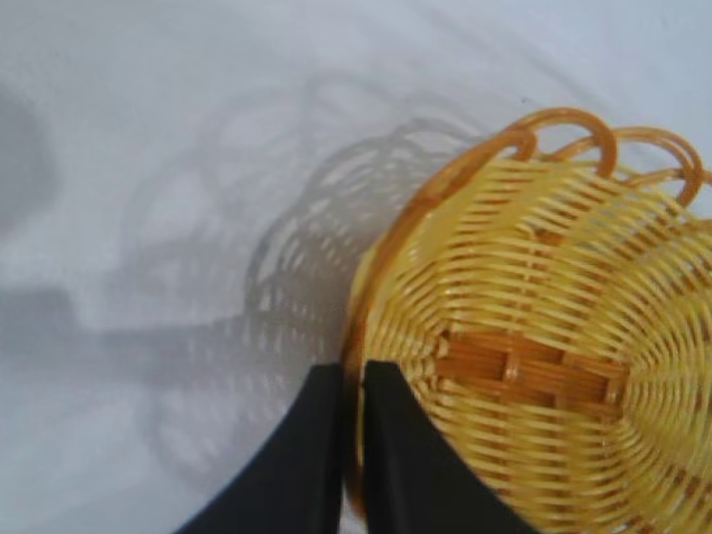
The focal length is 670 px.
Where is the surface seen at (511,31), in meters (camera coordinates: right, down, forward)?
(0.047, -0.071, 0.204)

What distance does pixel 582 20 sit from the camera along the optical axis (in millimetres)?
218

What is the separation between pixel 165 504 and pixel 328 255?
0.230 feet

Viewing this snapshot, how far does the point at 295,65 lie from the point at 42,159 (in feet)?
0.212

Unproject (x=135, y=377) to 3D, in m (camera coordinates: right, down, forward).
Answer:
(-0.049, 0.025, 0.149)

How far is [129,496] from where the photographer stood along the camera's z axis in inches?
5.86

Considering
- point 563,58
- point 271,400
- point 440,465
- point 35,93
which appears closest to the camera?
point 440,465

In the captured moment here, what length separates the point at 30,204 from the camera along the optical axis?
0.456ft

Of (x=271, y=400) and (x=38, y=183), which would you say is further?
(x=271, y=400)

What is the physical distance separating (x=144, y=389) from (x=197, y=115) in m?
0.064

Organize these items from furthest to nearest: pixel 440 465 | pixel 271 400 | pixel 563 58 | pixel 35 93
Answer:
1. pixel 563 58
2. pixel 271 400
3. pixel 35 93
4. pixel 440 465

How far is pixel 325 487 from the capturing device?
3.24 inches

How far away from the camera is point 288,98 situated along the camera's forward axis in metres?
0.168

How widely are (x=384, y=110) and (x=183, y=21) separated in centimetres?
5.7

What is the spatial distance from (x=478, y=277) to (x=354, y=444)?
0.080 m

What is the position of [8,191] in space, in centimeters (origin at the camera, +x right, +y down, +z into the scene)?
(-7.0, -1.5, 13.7)

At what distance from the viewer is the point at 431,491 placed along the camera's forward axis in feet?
0.263

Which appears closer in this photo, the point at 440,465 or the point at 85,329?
the point at 440,465

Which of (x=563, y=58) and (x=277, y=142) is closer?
(x=277, y=142)

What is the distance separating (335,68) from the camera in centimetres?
17.5

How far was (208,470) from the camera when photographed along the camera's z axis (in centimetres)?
15.8

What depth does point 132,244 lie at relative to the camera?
0.490 feet

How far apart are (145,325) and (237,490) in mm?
78
